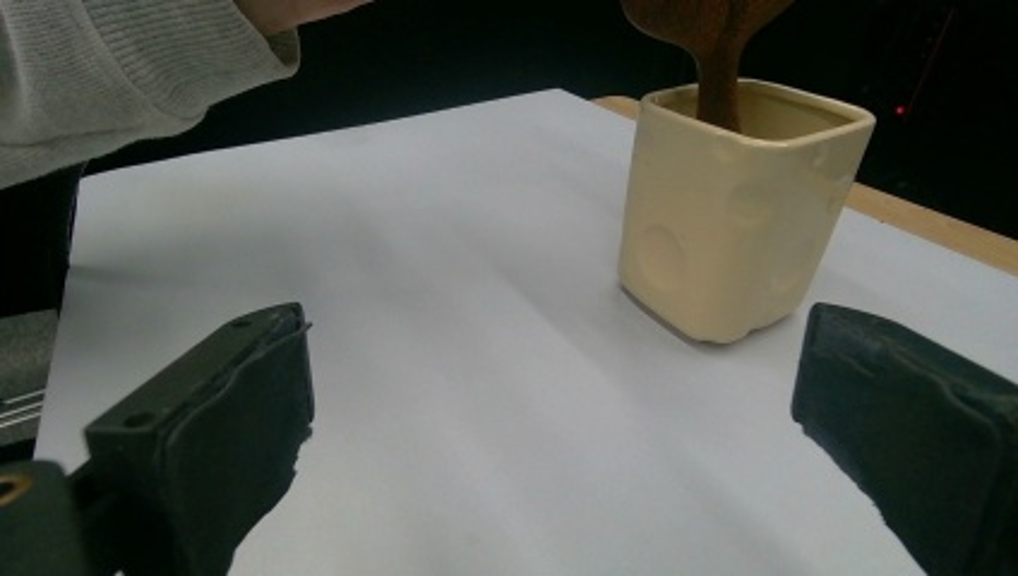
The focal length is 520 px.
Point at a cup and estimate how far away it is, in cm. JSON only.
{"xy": [733, 217], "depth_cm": 21.8}
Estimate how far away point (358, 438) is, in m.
0.22
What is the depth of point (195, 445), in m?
0.06
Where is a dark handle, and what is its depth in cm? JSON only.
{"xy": [719, 73], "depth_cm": 23.3}
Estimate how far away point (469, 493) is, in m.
0.20
